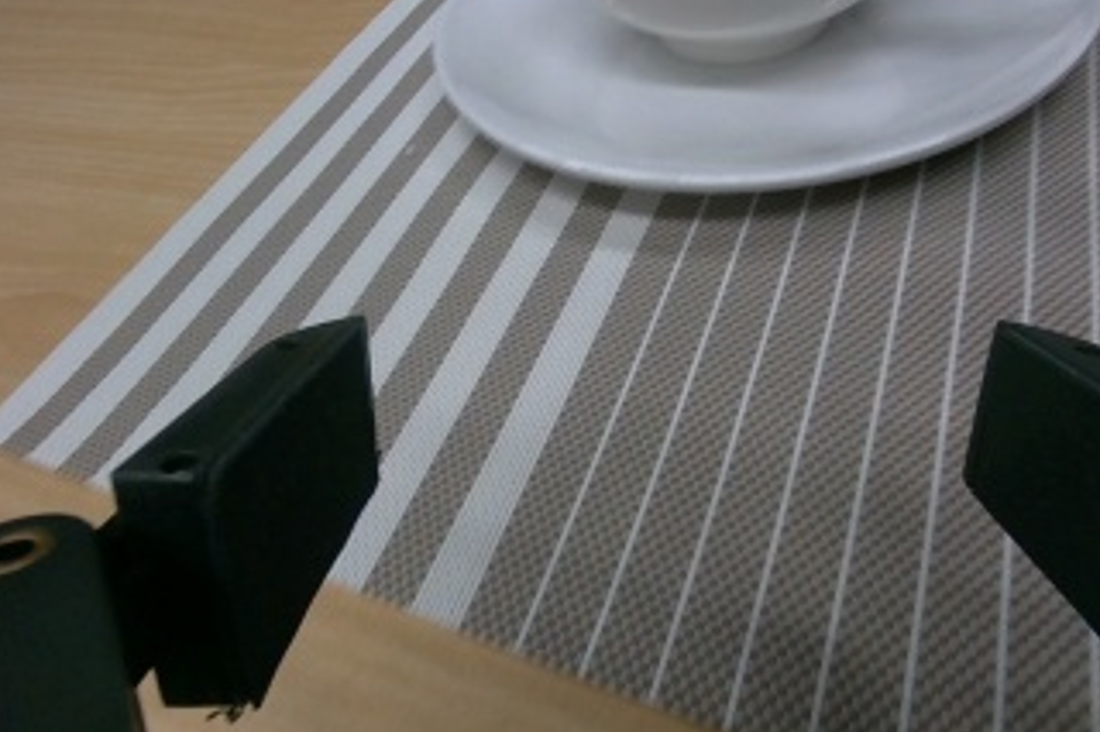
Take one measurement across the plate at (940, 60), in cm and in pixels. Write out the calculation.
Physical size ≈ 17.9 cm
Opposite edges: (434, 62), (1084, 48)
Apparent size = √((1084 − 434)² + (62 − 48)²) = 650 px
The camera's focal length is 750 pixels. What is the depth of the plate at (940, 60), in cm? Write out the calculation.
Depth = focal length × physical size / apparent size = 750 × 17.9 / 650 = 20.7 cm
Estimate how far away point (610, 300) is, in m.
0.183
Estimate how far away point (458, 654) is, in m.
0.135
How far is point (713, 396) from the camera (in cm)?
16.0
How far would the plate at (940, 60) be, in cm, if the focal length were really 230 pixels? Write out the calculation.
Depth = focal length × physical size / apparent size = 230 × 17.9 / 650 = 6.3 cm
